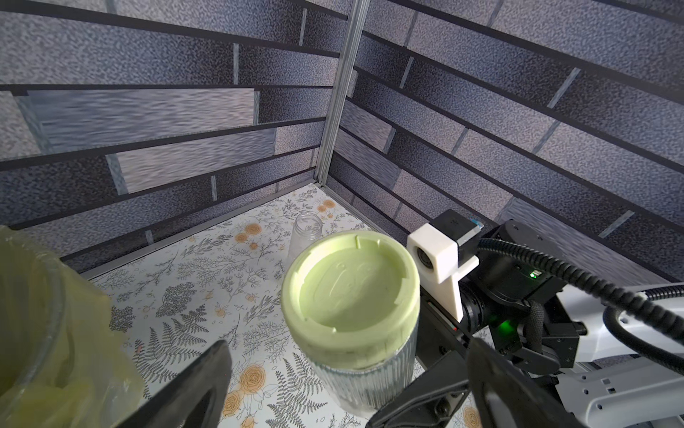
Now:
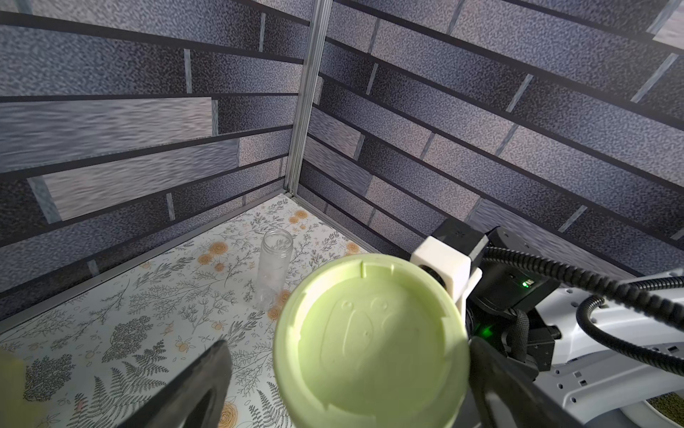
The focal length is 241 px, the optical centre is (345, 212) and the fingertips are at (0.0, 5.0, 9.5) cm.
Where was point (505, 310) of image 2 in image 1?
[517, 301]
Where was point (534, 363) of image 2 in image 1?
[555, 357]
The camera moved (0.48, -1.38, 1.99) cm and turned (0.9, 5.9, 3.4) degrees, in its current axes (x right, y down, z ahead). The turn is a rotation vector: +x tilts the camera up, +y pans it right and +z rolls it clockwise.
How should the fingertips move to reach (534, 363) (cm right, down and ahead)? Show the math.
In image 1: (555, 357)
Lens distortion: small
Without the rotation = (555, 357) rotated by (-0.9, -5.9, -3.4) degrees = (524, 339)
Disparity in y = 339 - 363 = -24 px
Pixels from centre = 339 - 212 = 127 px
Depth = (focal length * move down - pixels from centre * move ahead) / disparity = (241 * (-1.38) - 127 * 1.99) / (-24) = (-332.58 - 252.73) / (-24) = -585.31 / (-24) = 24.4 cm
Right of the camera ≈ 19.2 cm
Down from the camera ≈ 14.4 cm
Offset = (right, down, depth) - fingertips = (19.2, 14.4, 24.4) - (0.0, 5.0, 9.5) = (19.2, 9.4, 14.9) cm
Between the fingers? no
